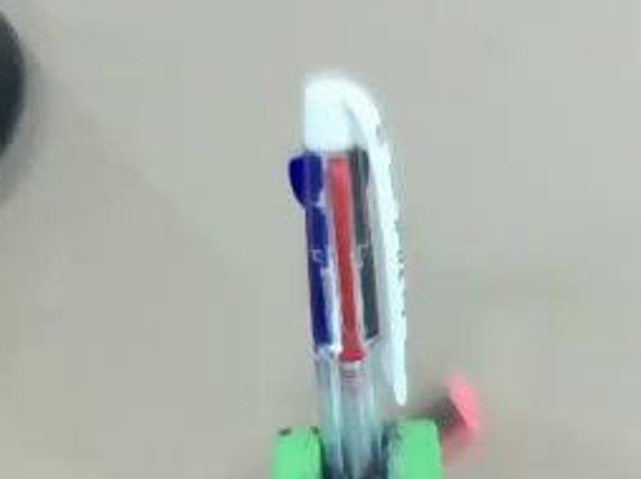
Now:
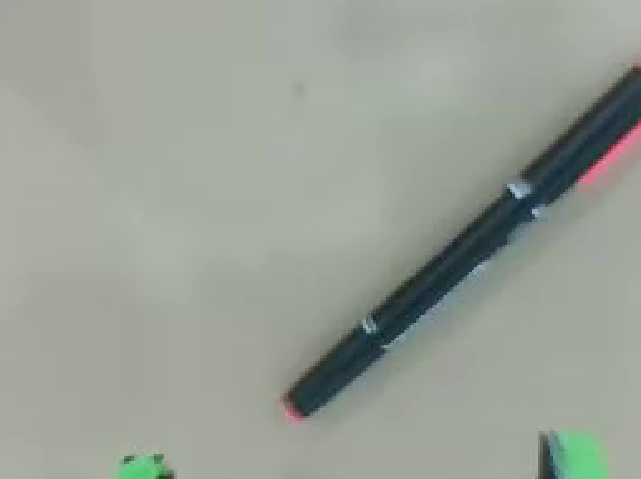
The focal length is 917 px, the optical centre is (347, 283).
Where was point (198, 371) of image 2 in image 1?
out of view
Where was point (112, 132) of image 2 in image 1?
[24, 376]
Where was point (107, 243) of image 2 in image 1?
[3, 468]
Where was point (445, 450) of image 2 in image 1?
out of view
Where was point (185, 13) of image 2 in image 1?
[100, 291]
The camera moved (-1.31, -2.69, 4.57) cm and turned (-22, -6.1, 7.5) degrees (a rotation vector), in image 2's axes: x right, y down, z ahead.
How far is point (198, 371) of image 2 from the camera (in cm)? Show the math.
Match in image 1: out of view, so can't triangulate
Estimated depth ≈ 24.8 cm
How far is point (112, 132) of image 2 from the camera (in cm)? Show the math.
Match in image 1: (24, 376)
Lens distortion: too large to triangulate
Estimated depth ≈ 23.1 cm
